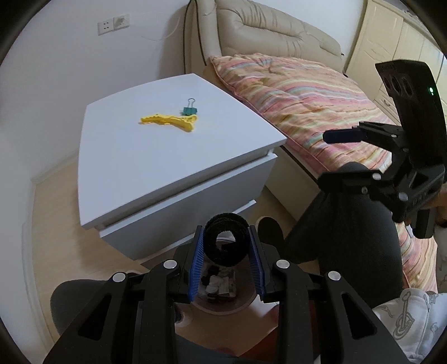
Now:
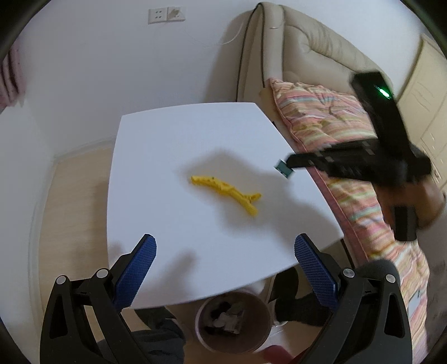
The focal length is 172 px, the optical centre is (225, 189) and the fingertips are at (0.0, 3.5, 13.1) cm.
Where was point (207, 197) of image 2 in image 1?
[154, 128]
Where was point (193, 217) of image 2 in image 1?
[143, 141]
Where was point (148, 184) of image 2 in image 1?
[110, 133]
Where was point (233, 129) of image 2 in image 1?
[175, 90]
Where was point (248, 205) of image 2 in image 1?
[185, 123]
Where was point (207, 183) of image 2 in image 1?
[153, 119]
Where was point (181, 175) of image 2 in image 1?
[134, 121]
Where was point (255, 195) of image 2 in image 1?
[191, 117]
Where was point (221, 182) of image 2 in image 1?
[163, 115]
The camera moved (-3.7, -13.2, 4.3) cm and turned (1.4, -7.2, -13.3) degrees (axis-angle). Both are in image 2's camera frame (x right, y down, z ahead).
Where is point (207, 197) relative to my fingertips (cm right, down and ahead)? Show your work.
Match in image 1: (154, 128)
Lens distortion: too large to triangulate
Depth: about 24.0 cm
Right of the camera = (x - centre x) * depth / focal length = (207 - 225) * 24.0 / 172 = -2.5 cm
Down from the camera = (y - centre y) * depth / focal length = (197 - 189) * 24.0 / 172 = 1.1 cm
From the fingertips = (right, down, depth) - fingertips = (-2.5, 1.1, 24.0) - (0.0, 3.5, 13.1) = (-2.5, -2.4, 10.9) cm
If I closed now, would that point be between the fingertips? no
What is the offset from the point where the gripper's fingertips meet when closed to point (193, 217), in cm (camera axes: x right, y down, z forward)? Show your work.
Match in image 1: (143, 141)
Lens distortion: too large to triangulate
Depth: about 22.0 cm
Right of the camera = (x - centre x) * depth / focal length = (193 - 225) * 22.0 / 172 = -4.1 cm
Down from the camera = (y - centre y) * depth / focal length = (217 - 189) * 22.0 / 172 = 3.6 cm
From the fingertips = (right, down, depth) - fingertips = (-4.1, 3.6, 22.0) - (0.0, 3.5, 13.1) = (-4.1, 0.1, 8.9) cm
If I closed now, would that point be between the fingertips? no
